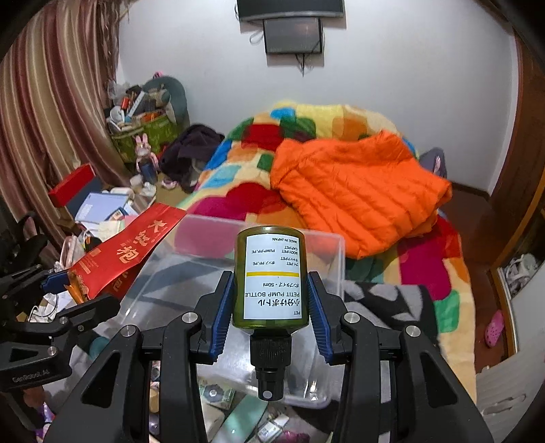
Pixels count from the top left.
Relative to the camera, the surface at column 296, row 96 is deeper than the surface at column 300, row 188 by 879 mm.
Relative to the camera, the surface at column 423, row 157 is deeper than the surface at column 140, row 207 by 440 mm.
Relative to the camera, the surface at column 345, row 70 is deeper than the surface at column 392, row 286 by 893 mm.
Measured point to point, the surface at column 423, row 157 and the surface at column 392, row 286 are 1610 mm apart.
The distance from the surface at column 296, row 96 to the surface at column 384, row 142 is 1174 mm.
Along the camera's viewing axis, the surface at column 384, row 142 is 480 mm out.
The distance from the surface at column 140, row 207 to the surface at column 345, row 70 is 1567 mm.
